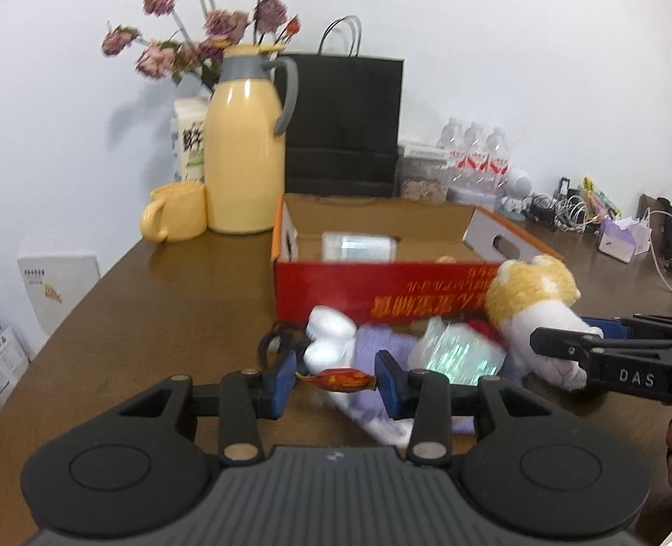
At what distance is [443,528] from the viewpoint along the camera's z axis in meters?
0.04

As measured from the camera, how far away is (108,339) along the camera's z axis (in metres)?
0.26

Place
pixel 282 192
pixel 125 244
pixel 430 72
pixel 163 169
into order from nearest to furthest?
pixel 282 192 → pixel 430 72 → pixel 163 169 → pixel 125 244

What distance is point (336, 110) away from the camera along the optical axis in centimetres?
57.7

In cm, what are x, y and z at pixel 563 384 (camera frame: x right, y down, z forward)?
(15.9, 7.7, 17.4)

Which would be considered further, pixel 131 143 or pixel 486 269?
pixel 131 143

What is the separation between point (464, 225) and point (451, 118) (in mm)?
325

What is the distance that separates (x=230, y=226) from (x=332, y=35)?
1.625ft

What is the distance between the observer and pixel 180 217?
18.28 inches

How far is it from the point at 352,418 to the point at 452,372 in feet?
0.26

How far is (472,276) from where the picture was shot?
0.968ft

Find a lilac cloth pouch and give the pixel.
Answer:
(369, 357)

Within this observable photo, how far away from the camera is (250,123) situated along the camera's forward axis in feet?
1.45

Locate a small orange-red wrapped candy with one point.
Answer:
(339,380)

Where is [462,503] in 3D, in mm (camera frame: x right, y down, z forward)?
(22, 40, 42)

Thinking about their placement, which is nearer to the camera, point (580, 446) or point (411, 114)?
point (580, 446)

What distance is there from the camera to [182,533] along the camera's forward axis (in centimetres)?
3.4

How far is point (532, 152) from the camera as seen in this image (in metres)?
0.73

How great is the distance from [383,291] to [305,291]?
7.0 cm
